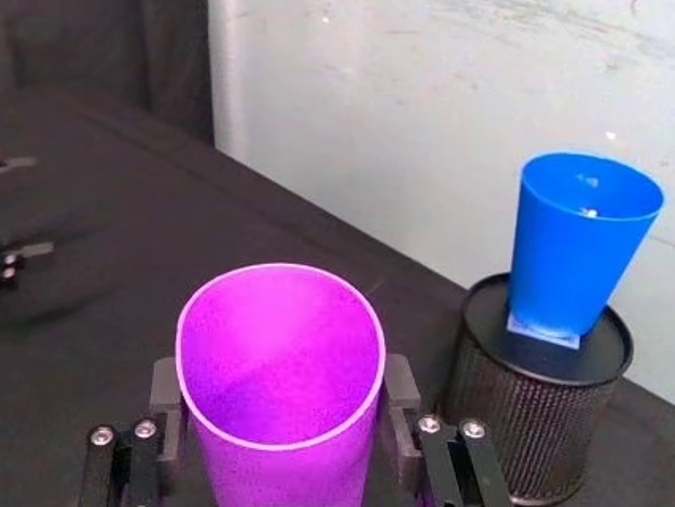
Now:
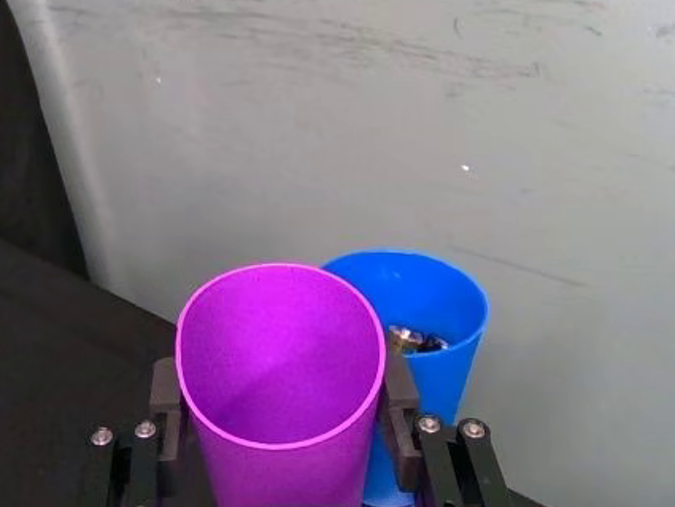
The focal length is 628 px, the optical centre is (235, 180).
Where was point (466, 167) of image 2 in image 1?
[611, 135]
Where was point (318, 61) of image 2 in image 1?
[489, 21]
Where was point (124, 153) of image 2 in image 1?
[274, 83]
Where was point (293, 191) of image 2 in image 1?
[434, 137]
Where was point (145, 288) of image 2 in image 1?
hidden
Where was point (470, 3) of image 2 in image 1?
out of view
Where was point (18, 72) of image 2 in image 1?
out of view
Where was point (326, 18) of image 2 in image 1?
out of view
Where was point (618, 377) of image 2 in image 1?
out of view
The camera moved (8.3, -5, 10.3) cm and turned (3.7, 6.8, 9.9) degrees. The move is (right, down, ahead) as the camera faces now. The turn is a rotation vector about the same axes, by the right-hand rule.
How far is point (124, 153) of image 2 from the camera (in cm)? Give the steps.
Match in image 1: (274, 83)
Lens distortion: small
Without the rotation = (274, 83) rotated by (-3.7, -6.8, -9.9) degrees = (186, 125)
Disparity in x = 186 − 124 = 62 px
Pixels from centre = 186 − 235 = -49 px
Depth = (focal length × move right − pixels from centre × move ahead) ÷ disparity = (628 × 8.3 − (-49) × 10.3) ÷ 62 = (5212.4 − (-504.7)) ÷ 62 = 5717.1 ÷ 62 = 92.2 cm
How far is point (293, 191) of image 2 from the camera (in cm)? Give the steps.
Match in image 1: (434, 137)
Lens distortion: small
Without the rotation = (434, 137) rotated by (-3.7, -6.8, -9.9) degrees = (348, 152)
Disparity in x = 348 − 293 = 55 px
Pixels from centre = 348 − 235 = 113 px
Depth = (focal length × move right − pixels from centre × move ahead) ÷ disparity = (628 × 8.3 − 113 × 10.3) ÷ 55 = (5212.4 − 1163.9) ÷ 55 = 4048.5 ÷ 55 = 73.6 cm
